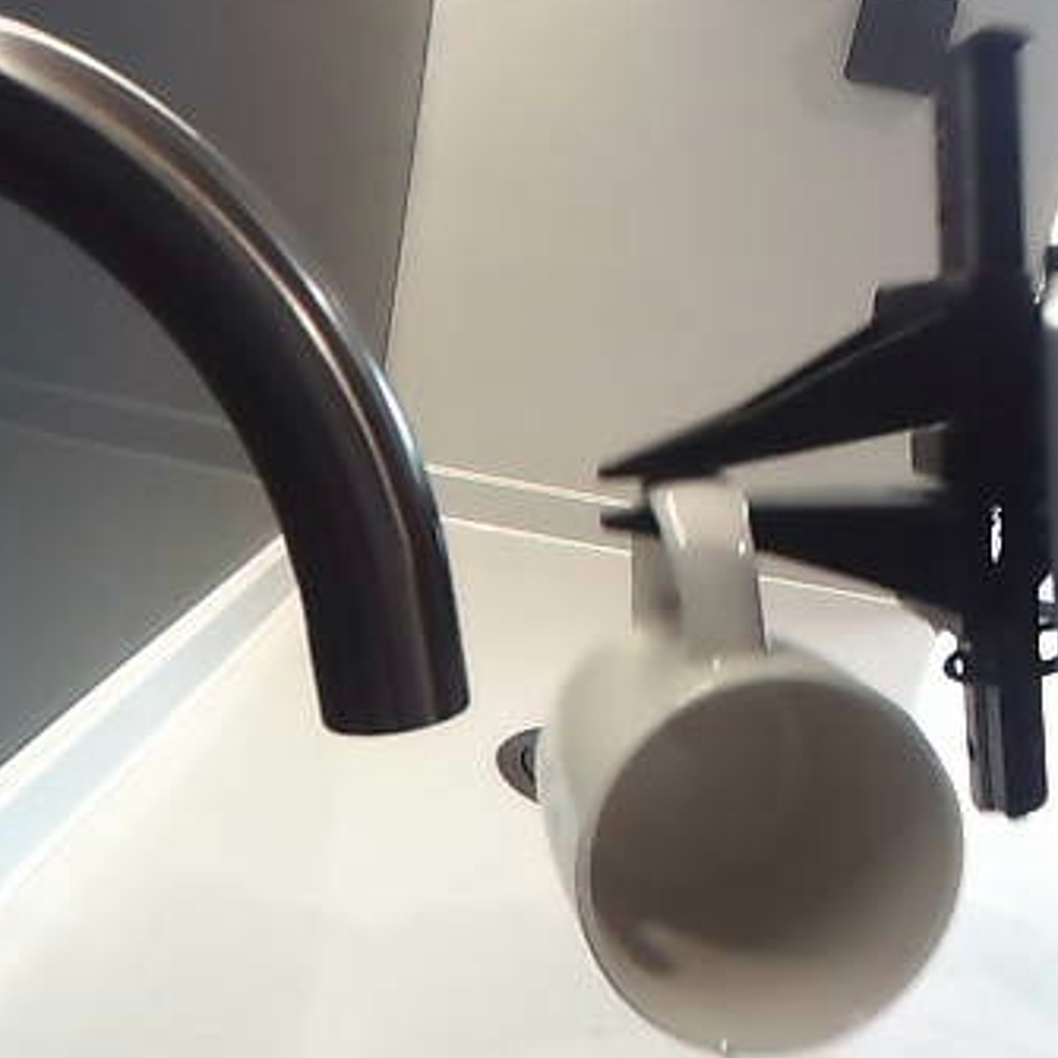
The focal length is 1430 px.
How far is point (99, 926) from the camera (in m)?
0.699
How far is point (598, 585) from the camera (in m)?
1.321
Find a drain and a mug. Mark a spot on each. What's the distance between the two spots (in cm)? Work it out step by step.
Drain: pixel (513, 762), depth ≈ 93.4 cm
Mug: pixel (753, 816), depth ≈ 33.7 cm
Offset across the image ≈ 8.2 cm
Depth offset = 93.4 - 33.7 = 59.7 cm
Distance = sqrt(offset across the image^2 + depth offset^2) = sqrt(8.2^2 + 59.7^2) = 60.3 cm
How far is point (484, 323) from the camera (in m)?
1.388
